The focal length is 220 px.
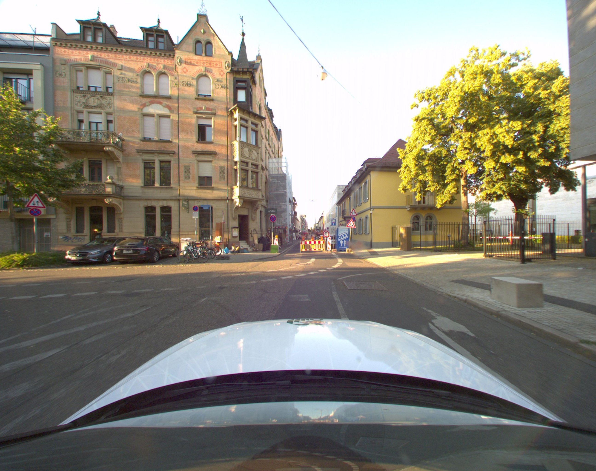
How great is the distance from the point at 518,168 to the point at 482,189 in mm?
5044

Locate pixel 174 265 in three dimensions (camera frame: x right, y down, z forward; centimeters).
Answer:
(-677, 165, 1180)

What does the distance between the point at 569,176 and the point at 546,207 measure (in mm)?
36890

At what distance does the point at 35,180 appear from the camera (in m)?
12.7

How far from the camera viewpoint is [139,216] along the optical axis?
1802cm

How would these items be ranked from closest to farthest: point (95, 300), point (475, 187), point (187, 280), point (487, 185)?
point (95, 300) → point (187, 280) → point (487, 185) → point (475, 187)

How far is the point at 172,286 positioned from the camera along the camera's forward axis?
22.0 feet

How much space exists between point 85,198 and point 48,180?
4.89 m

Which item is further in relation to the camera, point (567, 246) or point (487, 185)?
point (567, 246)

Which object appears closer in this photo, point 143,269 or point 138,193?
point 143,269

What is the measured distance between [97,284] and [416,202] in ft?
79.4

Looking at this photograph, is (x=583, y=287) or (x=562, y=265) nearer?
(x=583, y=287)

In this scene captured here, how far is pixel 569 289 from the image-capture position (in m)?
5.62

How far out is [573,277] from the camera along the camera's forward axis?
22.8 feet

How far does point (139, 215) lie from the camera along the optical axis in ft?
59.1

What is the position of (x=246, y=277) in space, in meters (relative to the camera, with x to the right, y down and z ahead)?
(-2.00, 1.53, 8.04)

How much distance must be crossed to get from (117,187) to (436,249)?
25475 millimetres

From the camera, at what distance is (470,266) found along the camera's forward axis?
32.4ft

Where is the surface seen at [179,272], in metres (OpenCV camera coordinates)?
(-5.16, 1.59, 9.34)

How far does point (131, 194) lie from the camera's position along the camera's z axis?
18.0m

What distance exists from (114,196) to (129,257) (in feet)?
27.8

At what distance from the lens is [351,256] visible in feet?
54.4

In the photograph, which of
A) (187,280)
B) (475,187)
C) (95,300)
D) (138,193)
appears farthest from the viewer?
(475,187)
